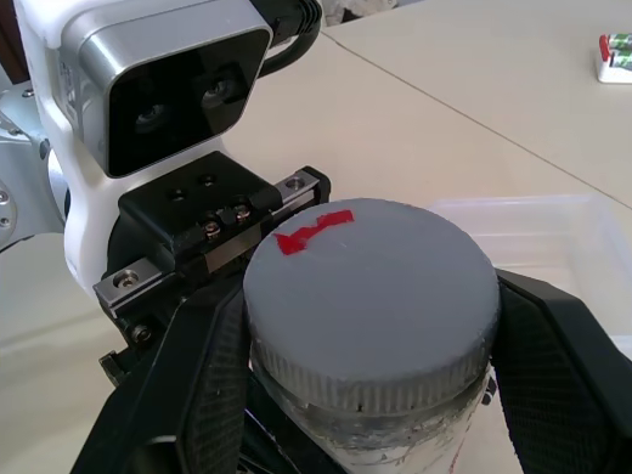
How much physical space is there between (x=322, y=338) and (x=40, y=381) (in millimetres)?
247

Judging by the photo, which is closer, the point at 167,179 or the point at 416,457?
the point at 416,457

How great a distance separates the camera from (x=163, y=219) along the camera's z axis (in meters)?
0.125

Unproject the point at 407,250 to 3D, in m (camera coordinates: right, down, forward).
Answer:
(0.018, 0.003, 0.092)

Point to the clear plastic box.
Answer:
(579, 263)

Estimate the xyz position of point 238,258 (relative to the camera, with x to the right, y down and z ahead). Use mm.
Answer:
(-21, 6, 135)

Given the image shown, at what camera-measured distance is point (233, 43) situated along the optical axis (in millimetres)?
105

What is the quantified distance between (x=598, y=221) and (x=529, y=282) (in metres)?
0.225

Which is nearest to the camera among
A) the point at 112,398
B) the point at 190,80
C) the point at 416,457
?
the point at 112,398

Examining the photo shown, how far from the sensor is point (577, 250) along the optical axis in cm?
27.7

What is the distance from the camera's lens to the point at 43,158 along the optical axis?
0.569 ft

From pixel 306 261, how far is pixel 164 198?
0.058 m

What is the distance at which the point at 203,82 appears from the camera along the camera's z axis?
113 millimetres

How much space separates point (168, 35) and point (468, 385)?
86mm

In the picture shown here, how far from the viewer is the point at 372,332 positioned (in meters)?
0.078

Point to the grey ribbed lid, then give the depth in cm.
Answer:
(367,287), 8.6 cm

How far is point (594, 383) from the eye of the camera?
60 mm

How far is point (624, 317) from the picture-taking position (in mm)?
238

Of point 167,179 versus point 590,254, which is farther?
point 590,254
